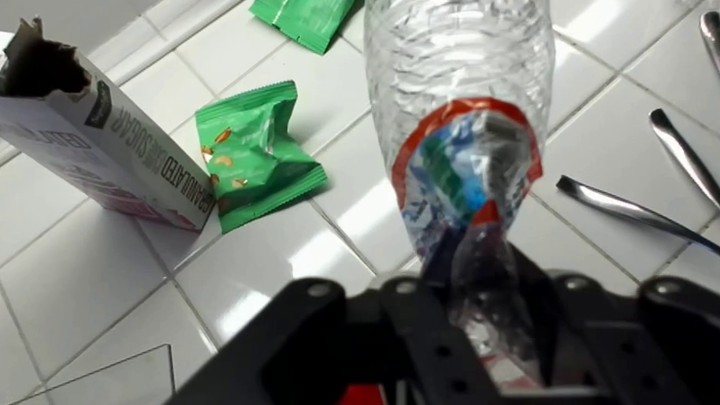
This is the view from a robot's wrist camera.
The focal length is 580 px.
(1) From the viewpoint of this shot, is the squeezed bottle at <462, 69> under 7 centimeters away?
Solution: Nope.
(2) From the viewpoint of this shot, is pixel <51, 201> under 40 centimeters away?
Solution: Nope.
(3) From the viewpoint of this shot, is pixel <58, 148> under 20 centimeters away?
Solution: Nope.
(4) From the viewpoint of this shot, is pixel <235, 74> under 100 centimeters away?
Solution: Yep.
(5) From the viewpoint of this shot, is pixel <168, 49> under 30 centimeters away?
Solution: Nope.
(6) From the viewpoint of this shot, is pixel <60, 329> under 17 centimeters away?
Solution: Nope.
